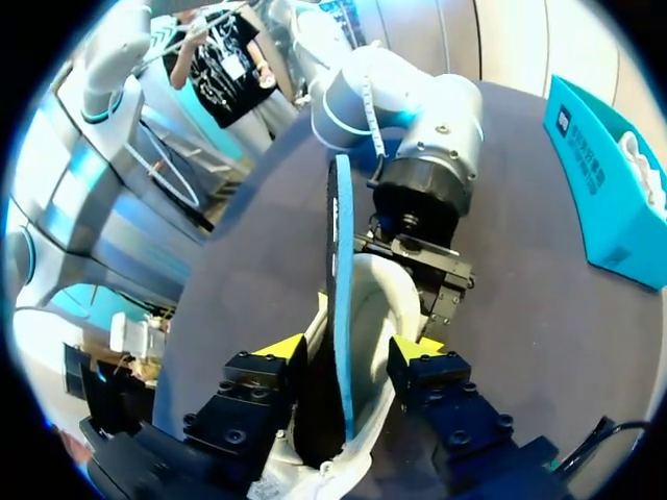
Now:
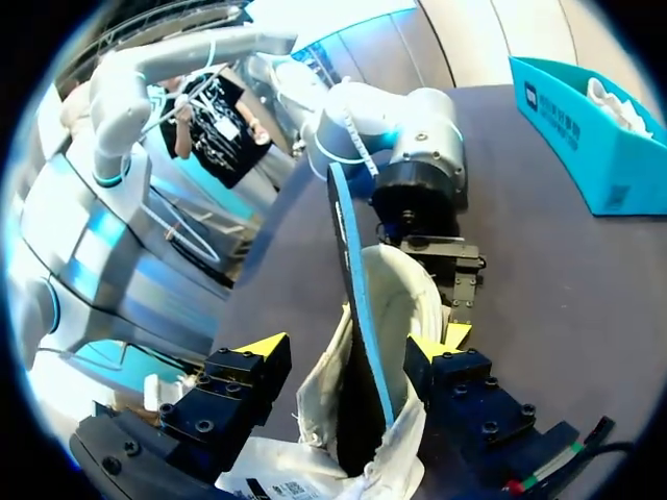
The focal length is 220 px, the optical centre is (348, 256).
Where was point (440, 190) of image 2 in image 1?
[451, 202]
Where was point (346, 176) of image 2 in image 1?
[348, 144]
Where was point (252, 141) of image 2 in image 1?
[256, 83]
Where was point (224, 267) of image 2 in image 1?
[203, 207]
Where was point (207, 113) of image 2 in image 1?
[216, 49]
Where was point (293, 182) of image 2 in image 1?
[290, 135]
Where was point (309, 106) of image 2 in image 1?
[324, 61]
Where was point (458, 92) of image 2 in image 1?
[488, 87]
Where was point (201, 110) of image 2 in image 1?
[210, 46]
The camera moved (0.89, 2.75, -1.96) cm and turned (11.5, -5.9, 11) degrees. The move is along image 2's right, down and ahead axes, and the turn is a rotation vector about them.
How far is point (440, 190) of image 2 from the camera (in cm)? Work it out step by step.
Same point in image 1: (451, 202)
Lens distortion: too large to triangulate
Depth by eye: about 14.9 cm
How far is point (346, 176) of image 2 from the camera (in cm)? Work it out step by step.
Same point in image 1: (348, 144)
Lens distortion: too large to triangulate
Depth by eye: about 35.7 cm
